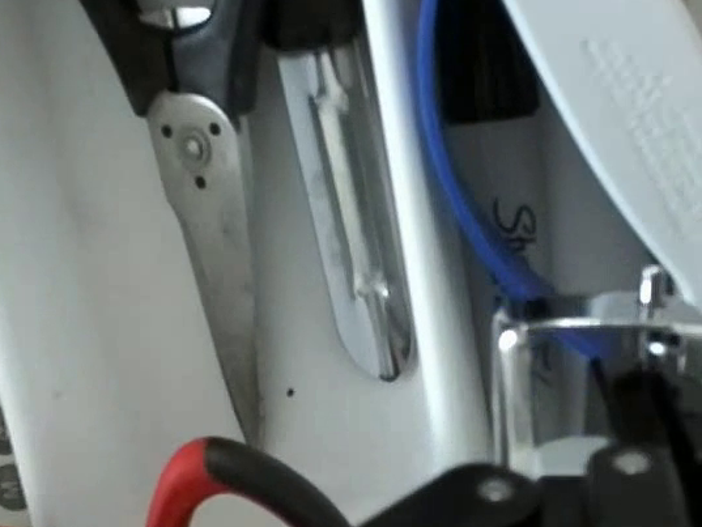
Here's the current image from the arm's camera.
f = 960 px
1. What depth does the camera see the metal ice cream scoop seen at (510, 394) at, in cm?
Along the camera's viewing axis, the metal ice cream scoop seen at (510, 394) is 16.3 centimetres out.
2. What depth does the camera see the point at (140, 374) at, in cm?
Along the camera's viewing axis, the point at (140, 374) is 25.0 centimetres out.
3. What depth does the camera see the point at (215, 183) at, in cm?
Along the camera's viewing axis, the point at (215, 183) is 22.8 centimetres out.
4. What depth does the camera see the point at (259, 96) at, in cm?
Along the camera's viewing axis, the point at (259, 96) is 23.0 centimetres out.
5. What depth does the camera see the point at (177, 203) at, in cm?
Along the camera's viewing axis, the point at (177, 203) is 23.5 centimetres out.
